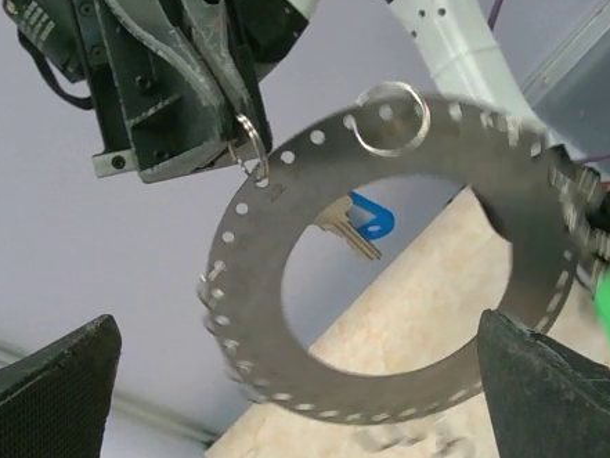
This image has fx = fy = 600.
Q: Depth order question: does the point at (158,213) come after the point at (137,352) going away from the camera?
A: Nope
Q: Compared with the point at (350,39), is the point at (155,260) closer to the camera?
A: Nope
Q: Estimate how far from the lens the point at (75,56) is.
A: Around 319 mm
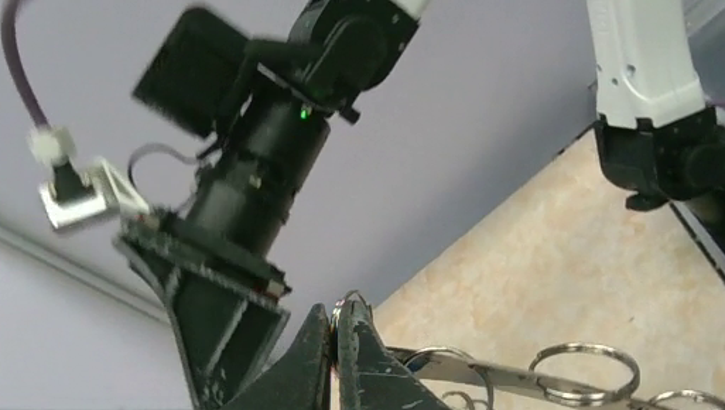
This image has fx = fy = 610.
Q: Compared with the point at (492,228), is the point at (623,45) closer to the camera?
A: Yep
Q: Estimate how far from the lens the point at (248,192) is.
A: Around 359 mm
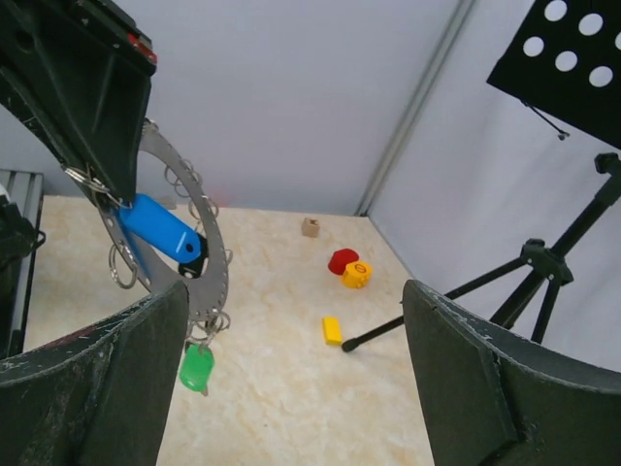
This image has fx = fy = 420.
Q: Compared with the point at (383,79), is the point at (574,142) closer to the camera?
A: Yep
Q: Estimate how far from the lens the point at (321,76) is.
A: Around 835 mm
